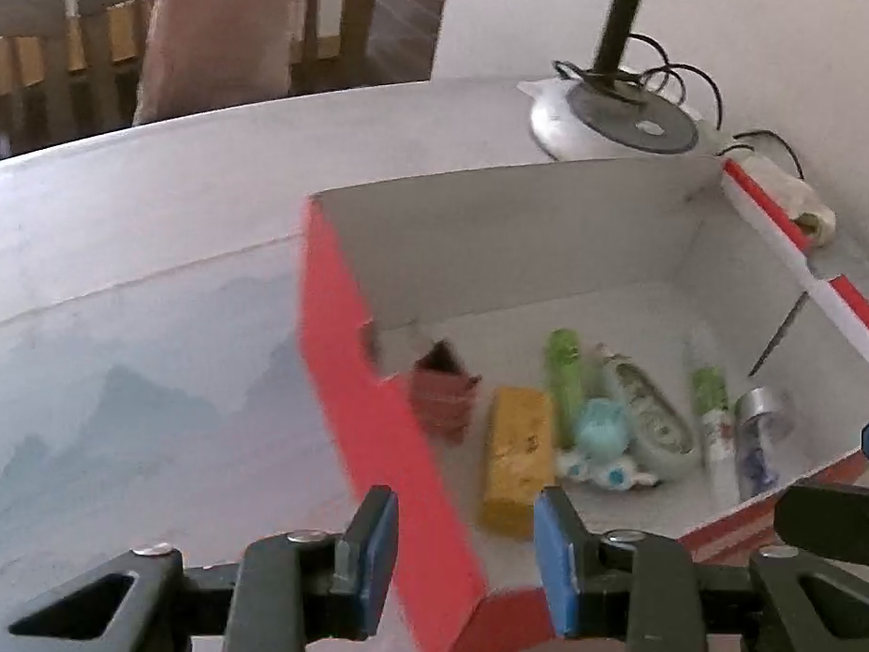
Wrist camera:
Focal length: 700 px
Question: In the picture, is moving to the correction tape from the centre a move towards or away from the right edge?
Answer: towards

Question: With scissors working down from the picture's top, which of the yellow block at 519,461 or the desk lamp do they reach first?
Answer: the desk lamp

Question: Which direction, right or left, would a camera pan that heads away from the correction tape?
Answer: left

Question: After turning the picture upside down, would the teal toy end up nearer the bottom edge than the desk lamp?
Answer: no

